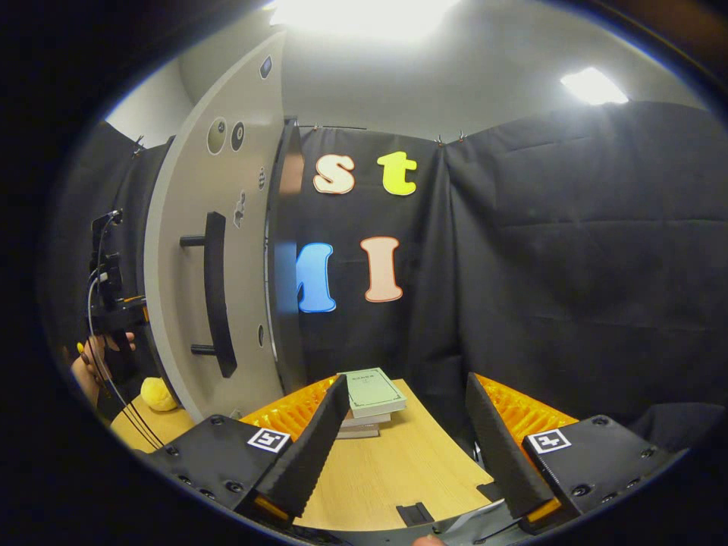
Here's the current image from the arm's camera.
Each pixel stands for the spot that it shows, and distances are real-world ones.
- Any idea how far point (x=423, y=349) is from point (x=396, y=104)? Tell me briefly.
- Somewhere around 56.2 inches.
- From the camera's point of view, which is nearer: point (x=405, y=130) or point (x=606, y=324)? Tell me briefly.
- Going with point (x=606, y=324).
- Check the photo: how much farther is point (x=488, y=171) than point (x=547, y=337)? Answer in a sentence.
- My estimate is 8.4 inches.
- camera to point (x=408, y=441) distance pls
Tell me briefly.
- 19.5 inches or so.
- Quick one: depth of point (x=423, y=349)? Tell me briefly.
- Close to 38.7 inches.
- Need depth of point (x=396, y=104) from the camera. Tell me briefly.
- About 39.3 inches.
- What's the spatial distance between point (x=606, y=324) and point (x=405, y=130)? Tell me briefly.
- roughly 49.7 inches
